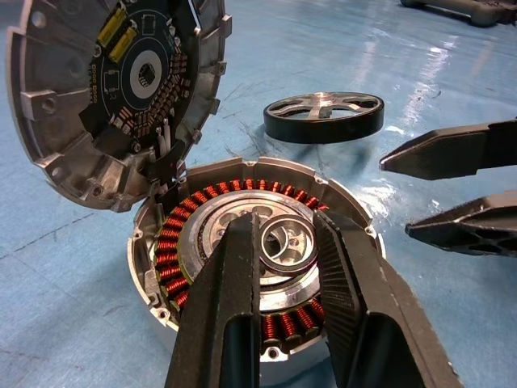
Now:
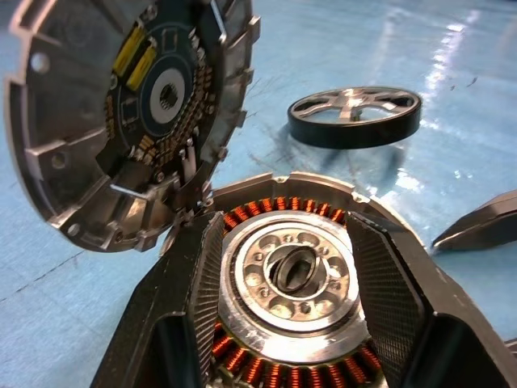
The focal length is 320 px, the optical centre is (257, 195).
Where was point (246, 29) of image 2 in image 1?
[219, 25]
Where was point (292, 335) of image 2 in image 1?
hidden
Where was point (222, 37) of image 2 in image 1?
[197, 29]
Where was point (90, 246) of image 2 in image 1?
[70, 194]
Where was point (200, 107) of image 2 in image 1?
[176, 90]
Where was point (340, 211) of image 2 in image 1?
[303, 192]
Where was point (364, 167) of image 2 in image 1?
[333, 163]
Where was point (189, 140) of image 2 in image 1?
[165, 119]
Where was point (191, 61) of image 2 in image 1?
[168, 46]
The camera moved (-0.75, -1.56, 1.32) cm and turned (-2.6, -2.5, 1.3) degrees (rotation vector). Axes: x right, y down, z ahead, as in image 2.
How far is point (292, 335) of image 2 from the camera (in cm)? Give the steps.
In image 1: hidden, so can't triangulate
Estimated depth ≈ 9.7 cm
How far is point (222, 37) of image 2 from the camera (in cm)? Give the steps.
In image 1: (197, 29)
Lens distortion: small
With the camera's turn undone = (197, 29) rotated by (2.6, 2.5, -1.3) degrees = (206, 13)
Disparity in y = 13 - 37 = -24 px
Pixels from centre = 13 - 195 = -182 px
Depth = (focal length × move down - pixels from centre × move ahead) / disparity = (320 × (-1.56) - (-182) × 1.32) / (-24) = (-499.2 - (-240.24)) / (-24) = -258.96 / (-24) = 10.8 cm
